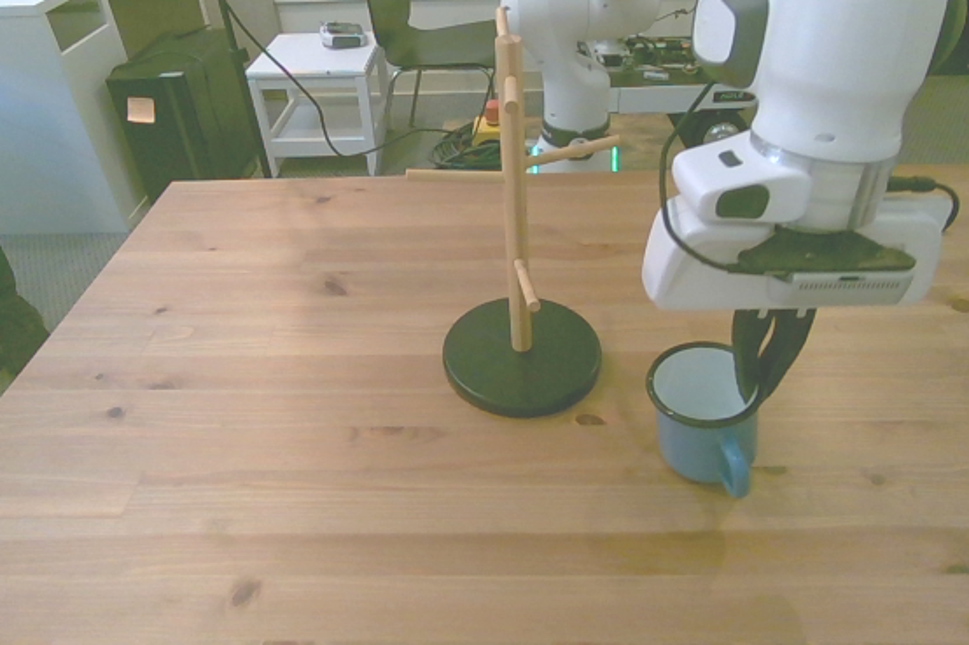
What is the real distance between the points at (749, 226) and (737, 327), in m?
0.12
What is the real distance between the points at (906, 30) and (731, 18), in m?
0.10
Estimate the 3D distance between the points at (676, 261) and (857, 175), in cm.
11.9
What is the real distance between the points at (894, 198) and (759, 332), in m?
0.13
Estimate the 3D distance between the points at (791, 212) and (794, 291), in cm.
8.1
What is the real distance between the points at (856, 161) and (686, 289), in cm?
13.3
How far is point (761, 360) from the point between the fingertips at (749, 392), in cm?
4.3
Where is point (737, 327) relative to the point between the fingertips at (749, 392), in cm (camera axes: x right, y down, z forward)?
-1.9, -5.5, -2.5
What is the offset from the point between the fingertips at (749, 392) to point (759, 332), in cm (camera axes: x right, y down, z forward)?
-1.0, -5.4, -4.3
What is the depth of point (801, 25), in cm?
38.5
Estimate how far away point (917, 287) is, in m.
0.47
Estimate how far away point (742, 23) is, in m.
0.43
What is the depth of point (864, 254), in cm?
46.2
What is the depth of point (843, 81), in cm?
37.7
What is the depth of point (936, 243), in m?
0.46
